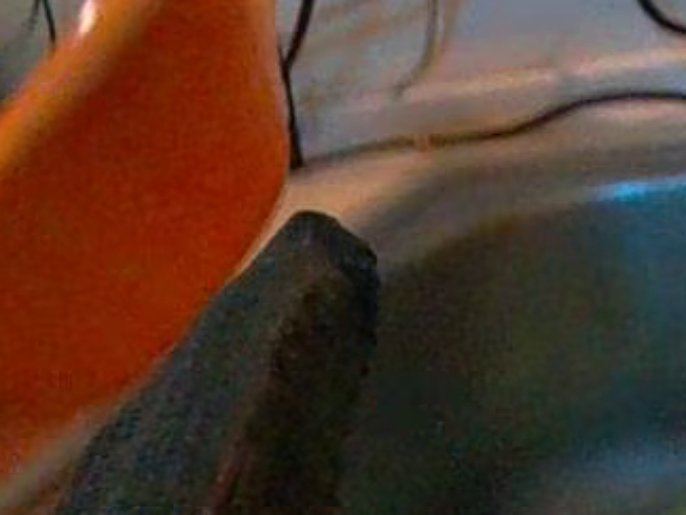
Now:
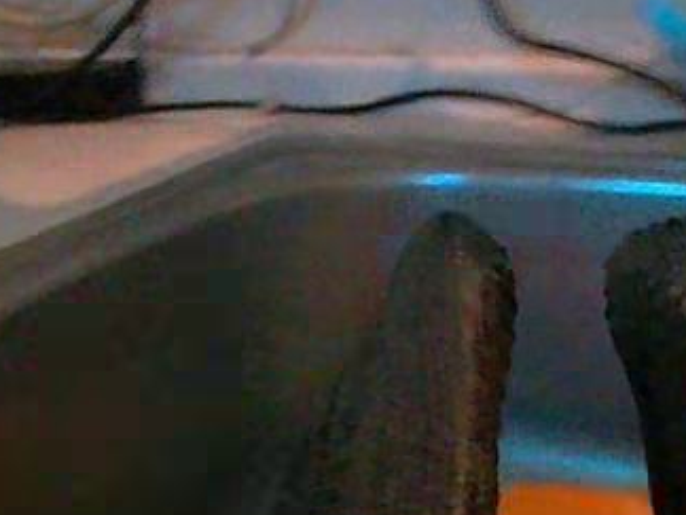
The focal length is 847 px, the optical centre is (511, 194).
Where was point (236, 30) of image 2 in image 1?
[379, 72]
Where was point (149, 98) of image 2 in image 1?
[304, 153]
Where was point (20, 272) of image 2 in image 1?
hidden
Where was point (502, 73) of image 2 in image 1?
[662, 67]
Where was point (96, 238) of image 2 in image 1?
hidden
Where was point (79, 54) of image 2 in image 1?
hidden
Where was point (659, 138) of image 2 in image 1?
out of view
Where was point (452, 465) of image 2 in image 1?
on the gripper
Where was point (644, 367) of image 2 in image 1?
on the gripper
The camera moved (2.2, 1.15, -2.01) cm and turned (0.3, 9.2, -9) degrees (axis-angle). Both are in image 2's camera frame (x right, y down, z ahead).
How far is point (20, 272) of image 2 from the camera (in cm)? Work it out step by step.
In image 1: hidden, so can't triangulate
Depth by eye ≈ 31.2 cm
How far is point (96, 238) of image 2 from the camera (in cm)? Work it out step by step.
In image 1: hidden, so can't triangulate
Depth by eye ≈ 34.6 cm
